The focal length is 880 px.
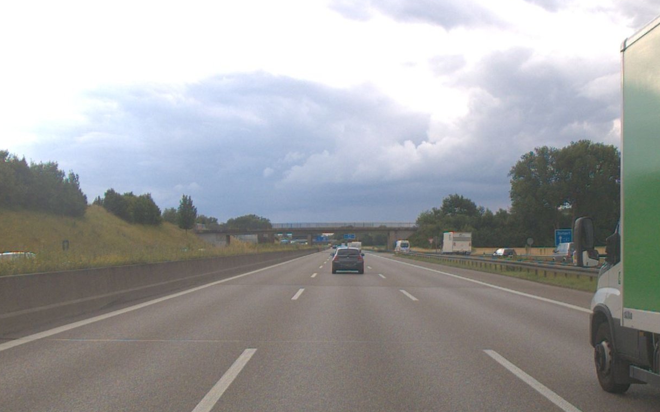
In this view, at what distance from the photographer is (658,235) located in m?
7.70

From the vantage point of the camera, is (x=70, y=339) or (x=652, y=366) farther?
(x=70, y=339)

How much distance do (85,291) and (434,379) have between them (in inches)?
463

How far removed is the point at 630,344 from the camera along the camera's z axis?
8616 mm

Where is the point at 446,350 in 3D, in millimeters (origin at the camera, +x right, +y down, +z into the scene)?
(1721, 2031, 12891)

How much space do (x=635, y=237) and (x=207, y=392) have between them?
176 inches

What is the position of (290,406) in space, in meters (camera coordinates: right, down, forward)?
(-0.37, 1.81, 8.25)

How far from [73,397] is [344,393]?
2.70m

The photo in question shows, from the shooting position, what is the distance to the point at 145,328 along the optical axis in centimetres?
1603

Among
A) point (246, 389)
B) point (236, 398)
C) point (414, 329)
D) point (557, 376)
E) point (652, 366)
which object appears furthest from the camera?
point (414, 329)

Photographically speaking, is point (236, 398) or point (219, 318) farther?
point (219, 318)

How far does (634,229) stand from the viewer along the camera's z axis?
25.9 ft

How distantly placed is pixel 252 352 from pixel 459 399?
14.6 feet

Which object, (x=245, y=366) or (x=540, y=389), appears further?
(x=245, y=366)

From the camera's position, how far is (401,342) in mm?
13795

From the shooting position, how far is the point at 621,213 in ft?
25.5

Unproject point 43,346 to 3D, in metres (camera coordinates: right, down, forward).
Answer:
(-4.24, 2.00, 13.13)

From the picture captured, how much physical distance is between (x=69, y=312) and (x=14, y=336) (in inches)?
141

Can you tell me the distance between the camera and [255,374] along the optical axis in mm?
10276

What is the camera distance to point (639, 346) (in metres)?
8.47

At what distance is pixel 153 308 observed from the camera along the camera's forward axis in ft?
69.0

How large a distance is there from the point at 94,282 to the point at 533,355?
38.3 ft

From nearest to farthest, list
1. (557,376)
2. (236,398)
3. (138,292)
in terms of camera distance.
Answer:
(236,398) → (557,376) → (138,292)
